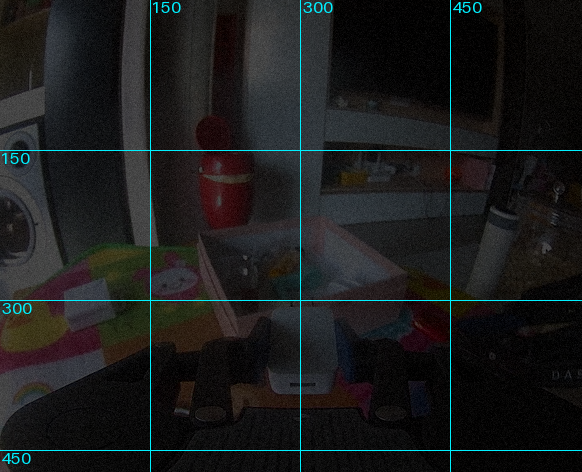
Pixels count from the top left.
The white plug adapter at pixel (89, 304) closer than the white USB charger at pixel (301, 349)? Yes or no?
no
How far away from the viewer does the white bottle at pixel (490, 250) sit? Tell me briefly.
That's 497mm.
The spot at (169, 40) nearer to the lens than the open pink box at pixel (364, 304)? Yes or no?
no
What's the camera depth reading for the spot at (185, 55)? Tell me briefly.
I'd say 1171mm.
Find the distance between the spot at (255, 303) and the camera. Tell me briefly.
It's about 351mm away.
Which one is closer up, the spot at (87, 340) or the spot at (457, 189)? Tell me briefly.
The spot at (87, 340), I think.
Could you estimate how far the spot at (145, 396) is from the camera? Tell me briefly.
About 60mm.
